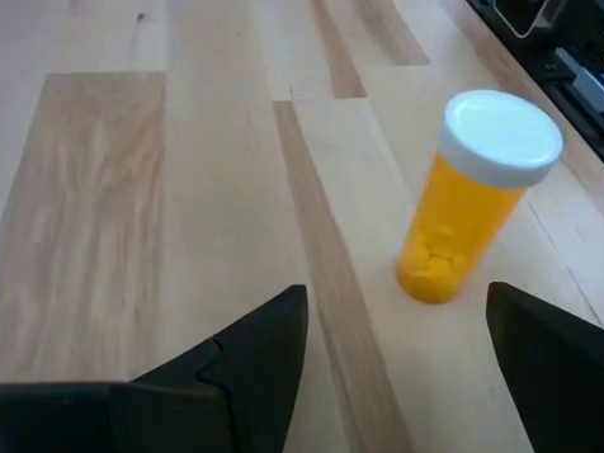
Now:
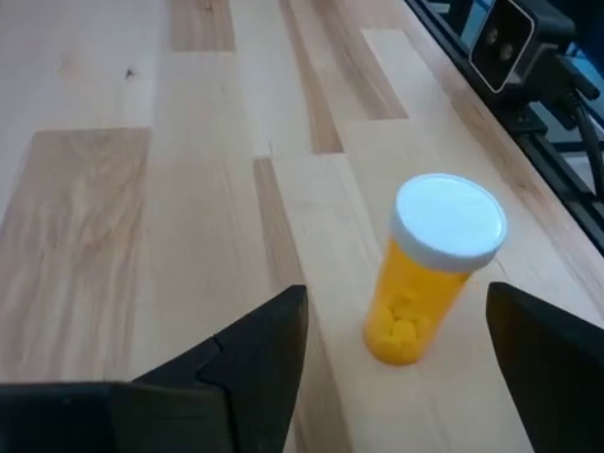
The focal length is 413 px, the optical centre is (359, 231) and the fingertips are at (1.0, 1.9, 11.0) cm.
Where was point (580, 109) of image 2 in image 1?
out of view
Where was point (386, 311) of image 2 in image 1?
[421, 247]
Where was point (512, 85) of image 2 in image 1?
[539, 29]
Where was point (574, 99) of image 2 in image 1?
out of view
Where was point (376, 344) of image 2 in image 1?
[410, 280]
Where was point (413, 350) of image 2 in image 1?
[448, 286]
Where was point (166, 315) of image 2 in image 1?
[194, 253]
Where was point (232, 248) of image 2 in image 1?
[257, 188]
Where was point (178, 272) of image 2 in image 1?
[203, 210]
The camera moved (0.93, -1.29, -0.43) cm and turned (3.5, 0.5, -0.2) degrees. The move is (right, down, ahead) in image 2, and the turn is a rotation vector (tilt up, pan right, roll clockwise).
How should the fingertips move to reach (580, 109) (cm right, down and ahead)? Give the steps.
In image 1: out of view, so can't triangulate
Estimated depth ≈ 20.5 cm
Right of the camera = (x - centre x) × depth / focal length = (580 - 359) × 20.5 / 413 = 11.0 cm
Down from the camera = (y - centre y) × depth / focal length = (109 - 231) × 20.5 / 413 = -6.1 cm
Offset = (right, down, depth) - fingertips = (11.0, -6.1, 20.5) - (1.0, 1.9, 11.0) = (10.0, -8.0, 9.5) cm
Between the fingers? no
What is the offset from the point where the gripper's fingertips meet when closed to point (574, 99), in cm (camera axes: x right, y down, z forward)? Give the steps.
In image 1: out of view, so can't triangulate
Estimated depth ≈ 20.7 cm
Right of the camera = (x - centre x) × depth / focal length = (574 - 359) × 20.7 / 413 = 10.8 cm
Down from the camera = (y - centre y) × depth / focal length = (99 - 231) × 20.7 / 413 = -6.6 cm
Offset = (right, down, depth) - fingertips = (10.8, -6.6, 20.7) - (1.0, 1.9, 11.0) = (9.8, -8.5, 9.7) cm
Between the fingers? no
